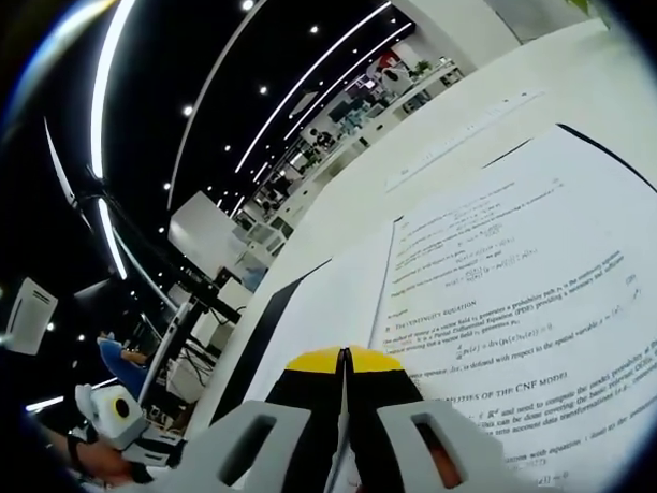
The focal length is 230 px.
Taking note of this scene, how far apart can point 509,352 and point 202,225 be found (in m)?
4.88

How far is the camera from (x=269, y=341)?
28.4 centimetres

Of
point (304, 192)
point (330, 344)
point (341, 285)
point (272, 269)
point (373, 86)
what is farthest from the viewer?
point (373, 86)

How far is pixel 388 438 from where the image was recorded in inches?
1.67

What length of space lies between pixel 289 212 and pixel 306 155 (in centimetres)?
318.5

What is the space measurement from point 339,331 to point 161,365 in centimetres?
41.2

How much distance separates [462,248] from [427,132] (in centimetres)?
38.2

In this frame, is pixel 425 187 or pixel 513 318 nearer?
pixel 513 318

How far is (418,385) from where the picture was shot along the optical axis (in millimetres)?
86

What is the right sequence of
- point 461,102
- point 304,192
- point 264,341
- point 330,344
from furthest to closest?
1. point 304,192
2. point 461,102
3. point 264,341
4. point 330,344

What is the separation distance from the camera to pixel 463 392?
6.5 centimetres

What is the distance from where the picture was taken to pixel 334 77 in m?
4.88

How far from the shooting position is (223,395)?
27.6 cm

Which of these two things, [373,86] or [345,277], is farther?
[373,86]

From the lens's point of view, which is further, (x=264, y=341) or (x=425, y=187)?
(x=264, y=341)

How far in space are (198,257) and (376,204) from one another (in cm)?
469.7

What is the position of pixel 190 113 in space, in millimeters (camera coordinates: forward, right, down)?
(2197, -1832, -1747)

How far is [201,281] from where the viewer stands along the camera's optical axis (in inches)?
21.50

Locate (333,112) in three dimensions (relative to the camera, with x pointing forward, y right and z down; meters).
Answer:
(4.700, 0.079, -3.168)

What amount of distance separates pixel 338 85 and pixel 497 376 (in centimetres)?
653.4

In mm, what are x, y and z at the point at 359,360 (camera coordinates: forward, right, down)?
(91, 13, 50)

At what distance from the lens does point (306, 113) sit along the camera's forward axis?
5203 millimetres

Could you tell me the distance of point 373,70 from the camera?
488.2 centimetres
